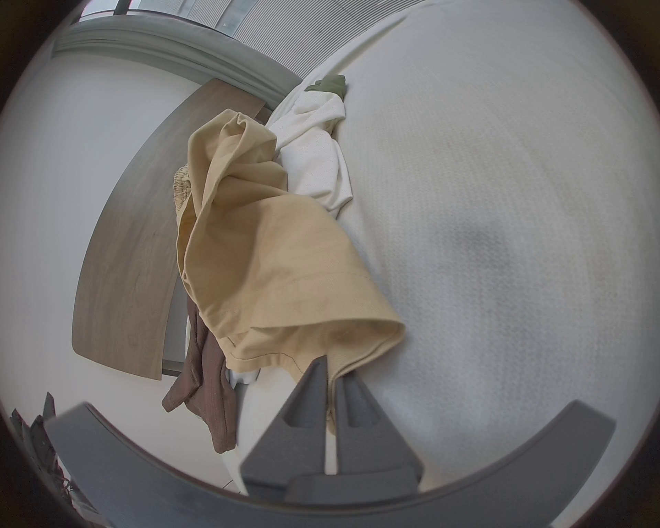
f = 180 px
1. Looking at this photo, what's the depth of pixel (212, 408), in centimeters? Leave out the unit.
13.7
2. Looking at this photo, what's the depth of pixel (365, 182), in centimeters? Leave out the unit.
11.0
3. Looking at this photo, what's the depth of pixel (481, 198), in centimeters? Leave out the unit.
5.7
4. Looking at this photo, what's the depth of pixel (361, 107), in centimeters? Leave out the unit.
14.2
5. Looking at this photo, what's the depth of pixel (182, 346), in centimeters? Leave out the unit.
50.2
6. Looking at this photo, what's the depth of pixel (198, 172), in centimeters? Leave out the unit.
11.8
